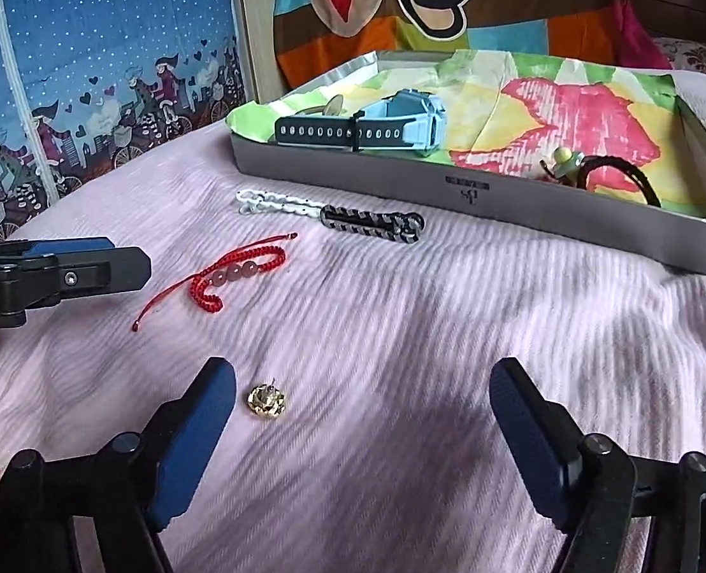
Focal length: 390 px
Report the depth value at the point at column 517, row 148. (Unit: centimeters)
The depth is 24.9 centimeters.
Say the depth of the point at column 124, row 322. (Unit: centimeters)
16.9 centimeters, roughly.
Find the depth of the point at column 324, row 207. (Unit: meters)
Estimated at 0.224 meters.
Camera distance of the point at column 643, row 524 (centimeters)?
Somewhere near 7.5 centimeters.
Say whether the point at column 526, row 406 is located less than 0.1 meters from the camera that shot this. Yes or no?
Yes.
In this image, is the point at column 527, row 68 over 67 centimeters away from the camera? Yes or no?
No.
